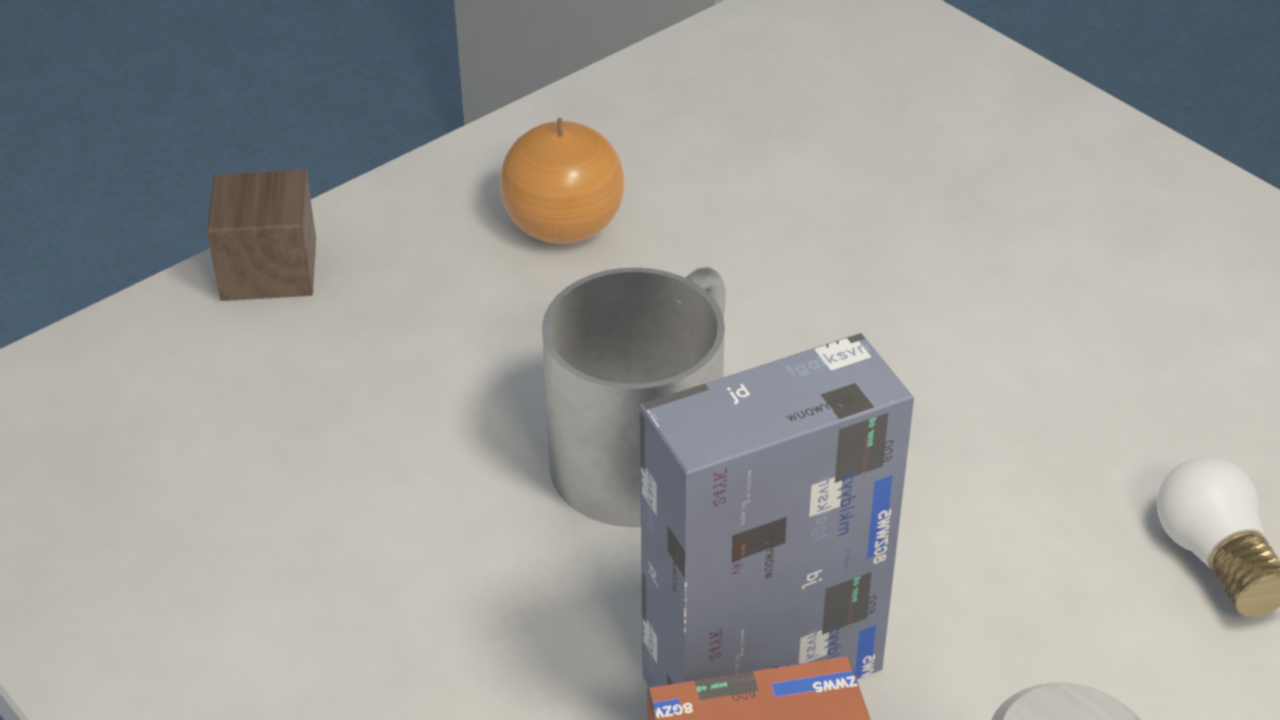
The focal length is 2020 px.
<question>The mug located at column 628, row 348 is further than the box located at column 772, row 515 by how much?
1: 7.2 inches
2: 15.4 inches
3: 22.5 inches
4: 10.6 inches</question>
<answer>1</answer>
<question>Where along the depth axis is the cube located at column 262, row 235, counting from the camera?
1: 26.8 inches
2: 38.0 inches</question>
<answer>2</answer>
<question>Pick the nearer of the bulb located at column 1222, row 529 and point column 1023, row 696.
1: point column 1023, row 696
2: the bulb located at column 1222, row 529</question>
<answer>1</answer>
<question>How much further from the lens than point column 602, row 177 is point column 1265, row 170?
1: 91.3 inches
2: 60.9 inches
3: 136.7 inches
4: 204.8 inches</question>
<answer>2</answer>
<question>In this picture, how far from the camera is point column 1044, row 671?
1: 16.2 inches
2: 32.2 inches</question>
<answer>2</answer>
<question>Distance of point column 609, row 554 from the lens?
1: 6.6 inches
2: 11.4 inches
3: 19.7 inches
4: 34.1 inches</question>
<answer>4</answer>
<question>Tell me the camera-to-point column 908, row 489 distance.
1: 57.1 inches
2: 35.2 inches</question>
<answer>2</answer>
